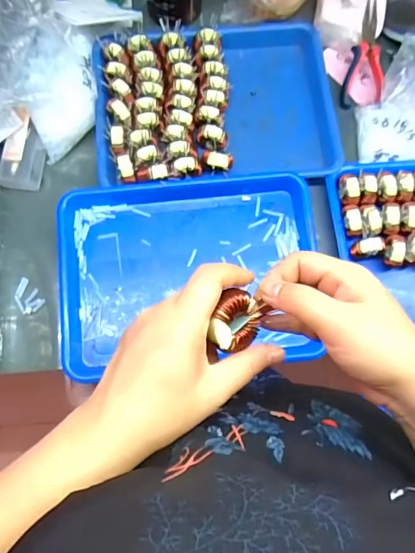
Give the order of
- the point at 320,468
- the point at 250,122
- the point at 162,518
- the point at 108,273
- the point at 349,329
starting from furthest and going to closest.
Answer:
the point at 250,122 → the point at 108,273 → the point at 349,329 → the point at 320,468 → the point at 162,518

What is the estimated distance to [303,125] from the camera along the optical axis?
0.626 m

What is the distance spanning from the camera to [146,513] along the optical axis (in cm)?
19.1

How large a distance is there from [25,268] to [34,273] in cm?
1.3

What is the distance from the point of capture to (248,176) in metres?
0.579

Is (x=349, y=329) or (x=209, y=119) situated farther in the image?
(x=209, y=119)

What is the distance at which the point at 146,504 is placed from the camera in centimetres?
19.7

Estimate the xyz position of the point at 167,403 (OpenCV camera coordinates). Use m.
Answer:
(-0.024, 0.076, 0.259)

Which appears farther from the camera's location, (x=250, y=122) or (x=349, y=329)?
(x=250, y=122)

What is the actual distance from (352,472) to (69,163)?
0.530 meters

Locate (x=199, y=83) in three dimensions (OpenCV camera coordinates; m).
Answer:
(-0.011, -0.271, 0.605)

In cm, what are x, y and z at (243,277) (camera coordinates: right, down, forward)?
(2.4, 0.1, 29.3)

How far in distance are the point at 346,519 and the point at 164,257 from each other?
429 millimetres

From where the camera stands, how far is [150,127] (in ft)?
1.890

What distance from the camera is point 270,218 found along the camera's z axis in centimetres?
58.7

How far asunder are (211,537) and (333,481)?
2.80 inches

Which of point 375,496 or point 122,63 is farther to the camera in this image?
point 122,63

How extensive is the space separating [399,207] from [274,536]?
1.593ft

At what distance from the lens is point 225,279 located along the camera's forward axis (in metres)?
0.282

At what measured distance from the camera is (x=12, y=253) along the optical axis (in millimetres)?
575

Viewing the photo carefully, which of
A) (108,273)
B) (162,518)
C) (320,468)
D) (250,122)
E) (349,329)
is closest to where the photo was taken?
(162,518)

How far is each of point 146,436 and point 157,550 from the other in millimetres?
87

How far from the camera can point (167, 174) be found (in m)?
0.572
